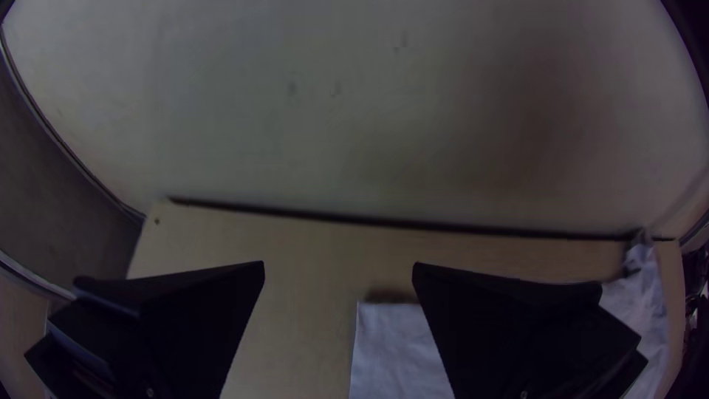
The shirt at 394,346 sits 19 centimetres from the camera.
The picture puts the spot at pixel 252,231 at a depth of 25 centimetres.
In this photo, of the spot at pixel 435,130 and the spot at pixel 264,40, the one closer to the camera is the spot at pixel 264,40.
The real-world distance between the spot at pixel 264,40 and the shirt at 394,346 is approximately 25 centimetres.
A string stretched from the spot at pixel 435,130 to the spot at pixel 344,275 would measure 15 centimetres.
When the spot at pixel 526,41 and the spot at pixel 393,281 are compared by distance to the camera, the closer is the spot at pixel 526,41.
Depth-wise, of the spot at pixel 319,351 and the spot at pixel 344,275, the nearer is the spot at pixel 319,351.
